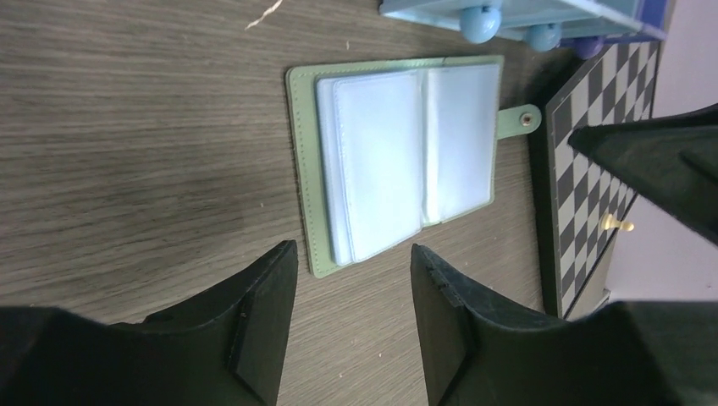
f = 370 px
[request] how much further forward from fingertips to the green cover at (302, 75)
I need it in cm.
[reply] 6.3cm
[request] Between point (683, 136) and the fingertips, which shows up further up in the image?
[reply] point (683, 136)
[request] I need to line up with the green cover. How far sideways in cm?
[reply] left 2.1cm
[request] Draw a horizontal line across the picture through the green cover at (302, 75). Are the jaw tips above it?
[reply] no
